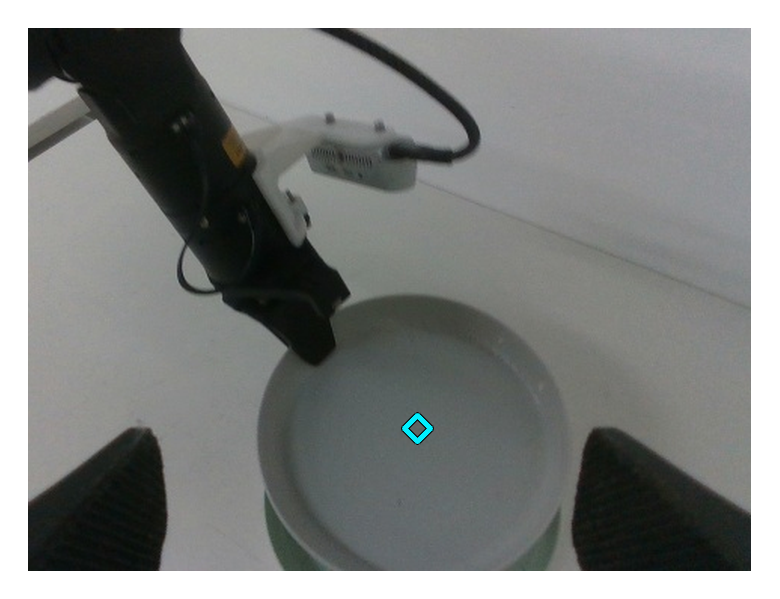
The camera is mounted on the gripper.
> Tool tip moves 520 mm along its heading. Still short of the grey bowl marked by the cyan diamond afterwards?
No.
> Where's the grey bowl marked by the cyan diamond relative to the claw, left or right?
Right.
